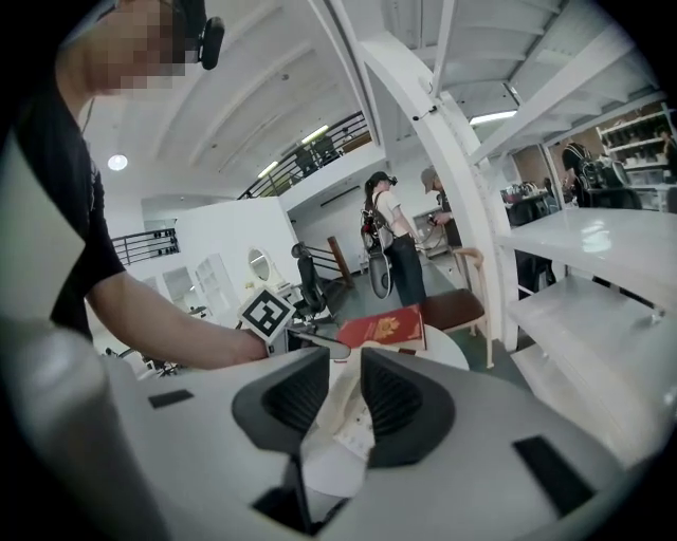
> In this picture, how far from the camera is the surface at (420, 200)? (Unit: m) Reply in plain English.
Its depth is about 3.86 m.
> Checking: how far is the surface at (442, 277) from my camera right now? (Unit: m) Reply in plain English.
Maybe 2.27 m.
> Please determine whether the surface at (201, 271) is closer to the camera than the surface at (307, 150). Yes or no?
Yes.
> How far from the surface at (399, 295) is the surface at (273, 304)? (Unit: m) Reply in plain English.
About 1.65 m apart.
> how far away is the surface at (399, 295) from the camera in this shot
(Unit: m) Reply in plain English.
Around 1.69 m.
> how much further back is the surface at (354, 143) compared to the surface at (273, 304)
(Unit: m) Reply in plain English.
Just about 2.86 m.
